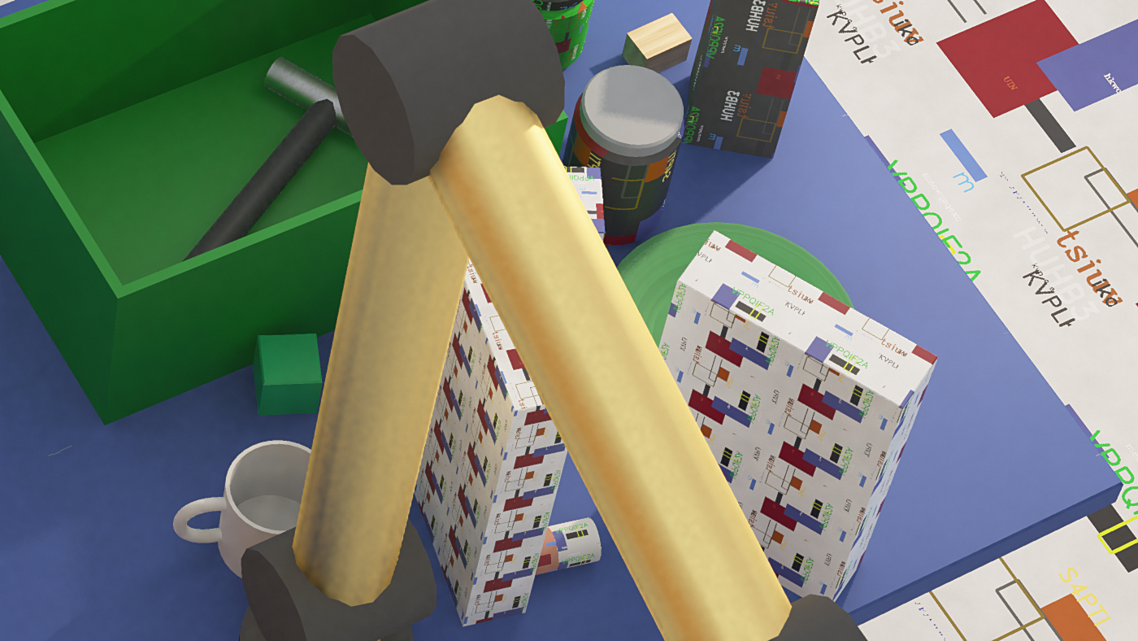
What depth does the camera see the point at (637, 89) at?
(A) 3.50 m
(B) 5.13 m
(A) 3.50 m
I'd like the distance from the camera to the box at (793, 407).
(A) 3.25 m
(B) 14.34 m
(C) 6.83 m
(A) 3.25 m
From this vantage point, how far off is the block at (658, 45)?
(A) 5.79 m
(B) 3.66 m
(B) 3.66 m
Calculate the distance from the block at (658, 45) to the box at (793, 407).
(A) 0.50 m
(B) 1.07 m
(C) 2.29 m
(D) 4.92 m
(A) 0.50 m
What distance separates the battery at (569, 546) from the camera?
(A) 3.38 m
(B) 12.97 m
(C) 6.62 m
(A) 3.38 m
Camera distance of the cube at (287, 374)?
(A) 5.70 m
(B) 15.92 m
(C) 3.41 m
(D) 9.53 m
(C) 3.41 m
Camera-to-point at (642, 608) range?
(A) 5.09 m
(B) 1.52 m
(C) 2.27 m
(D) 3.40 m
(D) 3.40 m
